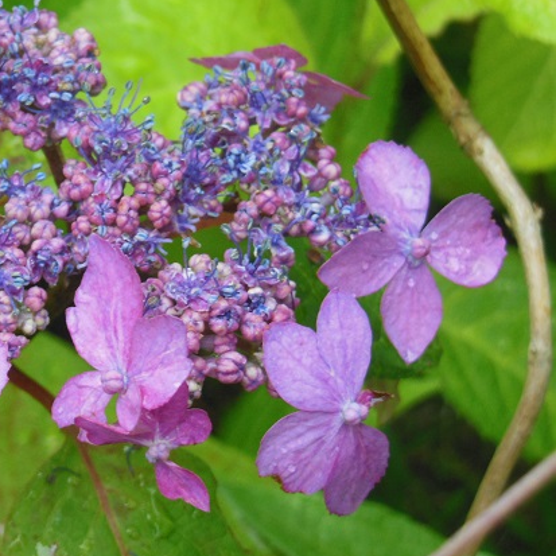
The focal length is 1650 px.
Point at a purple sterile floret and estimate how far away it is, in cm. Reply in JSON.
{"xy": [325, 408], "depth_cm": 22.8}
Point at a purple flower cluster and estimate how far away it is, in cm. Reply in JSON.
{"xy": [120, 233], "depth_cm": 23.6}
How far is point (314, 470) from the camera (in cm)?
22.9
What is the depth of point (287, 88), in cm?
25.3
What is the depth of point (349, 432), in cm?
23.0
